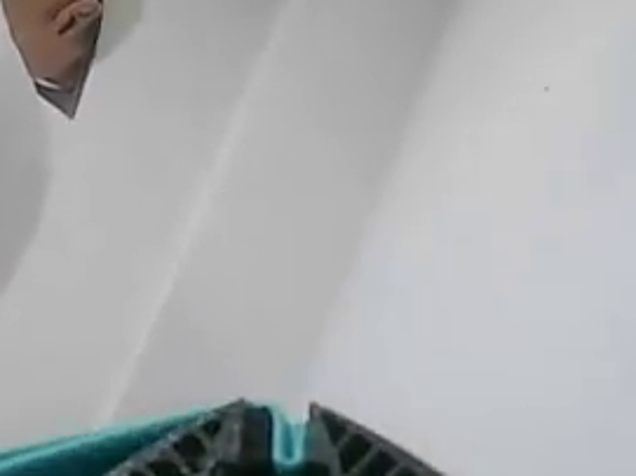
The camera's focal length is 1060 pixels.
<question>Check whether the distance from the camera to the spot at pixel (184, 366) is below 2.3 m. Reply YES or NO.</question>
<answer>YES.</answer>
<question>Tell me the distance from the viewpoint to the spot at pixel (69, 256). (Unit: meters)</question>
<answer>Around 1.57 m.</answer>
<question>I'd like the distance from the camera to the spot at pixel (578, 284). (Unit: meters)</question>
<answer>Around 0.82 m.</answer>
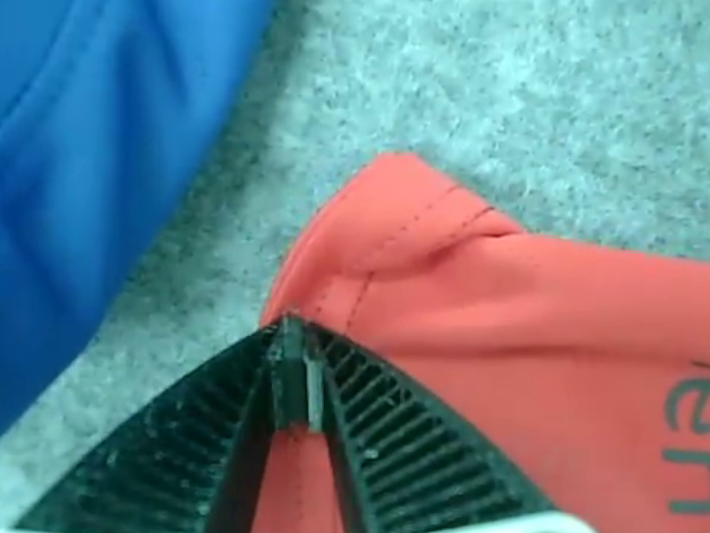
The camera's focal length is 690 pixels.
<question>Check whether the distance from the camera to the spot at pixel (38, 16) is below 0.04 m. Reply YES or NO.</question>
<answer>NO.</answer>
<question>Tell me the distance from the viewpoint to the spot at pixel (432, 289). (Unit: meters)</question>
<answer>Around 0.12 m.</answer>
<question>I'd like the distance from the camera to the spot at pixel (490, 494). (Unit: meters)</question>
<answer>Around 0.09 m.</answer>
